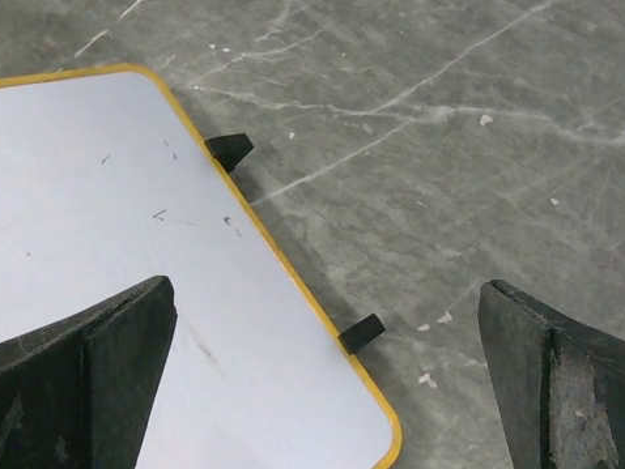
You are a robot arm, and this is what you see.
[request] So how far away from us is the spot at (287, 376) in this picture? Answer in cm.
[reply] Depth: 28.1 centimeters.
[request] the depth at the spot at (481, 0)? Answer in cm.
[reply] Close to 38.8 centimeters.
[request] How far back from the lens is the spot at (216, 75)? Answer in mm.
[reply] About 379 millimeters from the camera.
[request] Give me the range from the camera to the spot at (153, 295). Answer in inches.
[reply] Depth: 5.3 inches.
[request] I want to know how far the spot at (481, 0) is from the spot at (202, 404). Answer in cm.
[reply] Around 35.0 centimeters, point to point.
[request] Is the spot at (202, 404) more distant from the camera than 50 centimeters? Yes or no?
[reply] no
